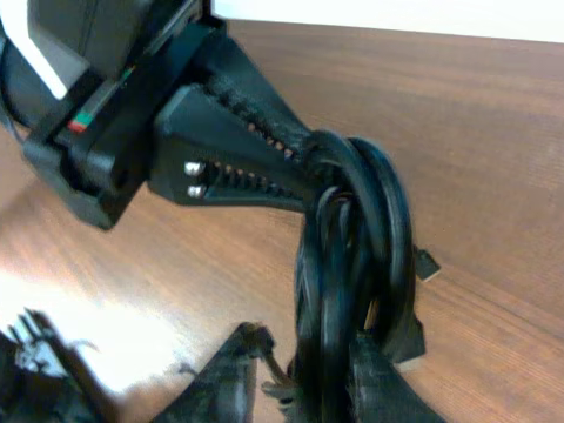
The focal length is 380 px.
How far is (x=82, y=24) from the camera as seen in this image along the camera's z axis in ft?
0.34

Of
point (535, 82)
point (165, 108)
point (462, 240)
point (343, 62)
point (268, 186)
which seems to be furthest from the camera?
point (343, 62)

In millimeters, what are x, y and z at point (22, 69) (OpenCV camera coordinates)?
(-91, -50, 138)

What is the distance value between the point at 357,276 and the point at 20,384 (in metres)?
0.47

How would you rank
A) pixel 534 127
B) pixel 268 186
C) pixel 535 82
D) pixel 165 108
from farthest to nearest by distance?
pixel 535 82 > pixel 534 127 > pixel 268 186 > pixel 165 108

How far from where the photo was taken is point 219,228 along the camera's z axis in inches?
22.44

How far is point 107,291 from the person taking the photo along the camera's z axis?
0.59m

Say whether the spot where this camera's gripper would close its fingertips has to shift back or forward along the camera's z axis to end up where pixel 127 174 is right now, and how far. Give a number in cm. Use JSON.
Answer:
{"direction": "forward", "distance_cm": 3.6}

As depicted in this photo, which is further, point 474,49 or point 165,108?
point 474,49

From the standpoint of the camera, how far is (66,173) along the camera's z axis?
0.12 meters

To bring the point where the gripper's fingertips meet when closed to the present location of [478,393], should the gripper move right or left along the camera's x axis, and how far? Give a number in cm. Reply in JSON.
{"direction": "right", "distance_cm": 16.9}

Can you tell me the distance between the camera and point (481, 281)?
0.38 m

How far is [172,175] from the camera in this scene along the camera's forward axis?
0.15m

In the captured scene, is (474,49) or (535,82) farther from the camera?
(474,49)

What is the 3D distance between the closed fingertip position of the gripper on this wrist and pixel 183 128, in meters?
0.08

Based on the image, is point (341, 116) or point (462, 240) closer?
point (462, 240)

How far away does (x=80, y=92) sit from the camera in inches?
4.96

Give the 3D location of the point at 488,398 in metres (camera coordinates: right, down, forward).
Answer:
(0.179, 0.163, 0.321)

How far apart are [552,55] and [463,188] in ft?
0.82

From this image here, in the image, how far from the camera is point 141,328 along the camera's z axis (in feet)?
1.71

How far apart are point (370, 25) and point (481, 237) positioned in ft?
1.61

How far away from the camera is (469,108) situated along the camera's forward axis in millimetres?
508

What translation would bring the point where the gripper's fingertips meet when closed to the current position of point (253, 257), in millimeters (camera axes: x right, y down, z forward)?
(-42, 27, 418)

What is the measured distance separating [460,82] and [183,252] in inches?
18.71

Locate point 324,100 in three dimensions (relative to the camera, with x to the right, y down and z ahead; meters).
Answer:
(0.073, -0.188, 0.641)

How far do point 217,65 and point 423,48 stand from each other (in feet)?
1.91

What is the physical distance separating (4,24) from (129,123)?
5.9 centimetres
